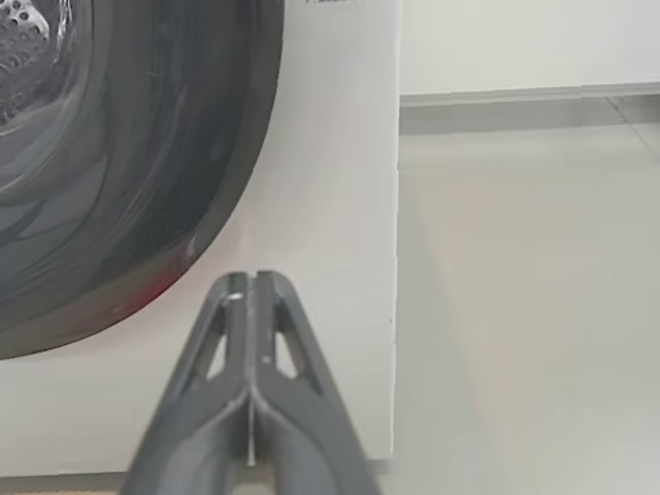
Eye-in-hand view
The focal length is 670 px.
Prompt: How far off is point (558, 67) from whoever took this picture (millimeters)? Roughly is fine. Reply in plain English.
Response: About 1064 mm.

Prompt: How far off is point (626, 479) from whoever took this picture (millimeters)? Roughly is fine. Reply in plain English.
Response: About 620 mm.

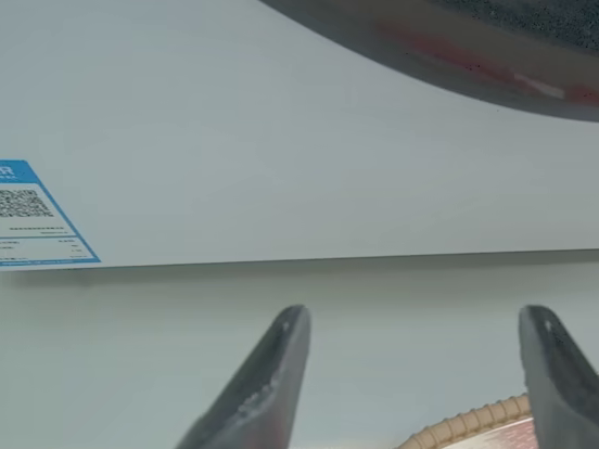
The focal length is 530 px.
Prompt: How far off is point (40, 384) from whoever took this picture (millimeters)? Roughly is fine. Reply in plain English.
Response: About 347 mm.

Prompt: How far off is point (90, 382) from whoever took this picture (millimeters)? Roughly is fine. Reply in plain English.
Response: About 350 mm.

